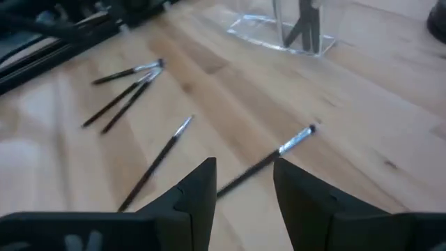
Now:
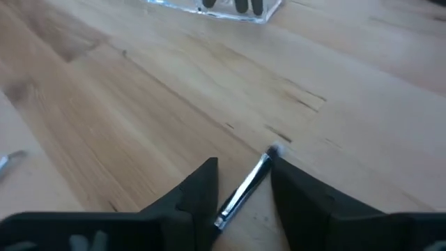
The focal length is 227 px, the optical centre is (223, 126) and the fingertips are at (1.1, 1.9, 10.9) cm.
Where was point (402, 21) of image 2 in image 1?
[417, 58]
